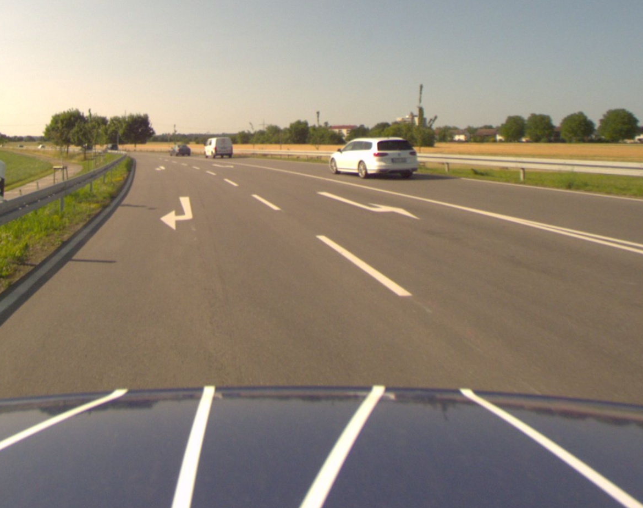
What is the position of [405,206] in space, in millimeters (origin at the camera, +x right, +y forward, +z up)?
(1770, 12206, 1119)

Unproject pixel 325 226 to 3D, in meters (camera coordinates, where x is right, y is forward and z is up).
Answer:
(-0.02, 9.70, 0.53)

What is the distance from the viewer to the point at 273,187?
16835 millimetres

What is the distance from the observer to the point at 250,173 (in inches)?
911

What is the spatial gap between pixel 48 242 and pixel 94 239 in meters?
0.77

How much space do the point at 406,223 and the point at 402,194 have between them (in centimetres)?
467

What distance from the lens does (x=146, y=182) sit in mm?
19032

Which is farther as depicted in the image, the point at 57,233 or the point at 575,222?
the point at 575,222

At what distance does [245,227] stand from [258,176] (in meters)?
12.4

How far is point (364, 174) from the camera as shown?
18291 millimetres

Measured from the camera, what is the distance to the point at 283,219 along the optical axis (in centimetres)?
1040

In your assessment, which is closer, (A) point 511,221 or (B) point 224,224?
(B) point 224,224

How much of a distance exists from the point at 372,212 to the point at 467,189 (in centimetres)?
530

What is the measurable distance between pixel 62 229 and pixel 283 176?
13.3 metres

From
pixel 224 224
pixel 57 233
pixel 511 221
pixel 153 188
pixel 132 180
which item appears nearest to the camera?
pixel 57 233

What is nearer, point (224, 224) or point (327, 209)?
point (224, 224)

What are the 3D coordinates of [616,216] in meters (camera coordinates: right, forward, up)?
(5.33, 10.98, 0.85)

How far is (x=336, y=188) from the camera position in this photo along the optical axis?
16.2 m

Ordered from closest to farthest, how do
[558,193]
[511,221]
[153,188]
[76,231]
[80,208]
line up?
1. [76,231]
2. [511,221]
3. [80,208]
4. [558,193]
5. [153,188]

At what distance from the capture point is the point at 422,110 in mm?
29660

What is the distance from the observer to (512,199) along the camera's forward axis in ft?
43.8

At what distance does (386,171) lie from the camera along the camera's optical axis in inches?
660

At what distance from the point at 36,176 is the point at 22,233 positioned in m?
47.0
